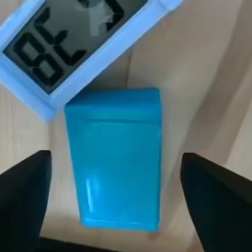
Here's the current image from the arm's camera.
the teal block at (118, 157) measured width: 3.2 cm.
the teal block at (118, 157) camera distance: 10.6 cm.
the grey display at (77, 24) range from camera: 9.1 cm.
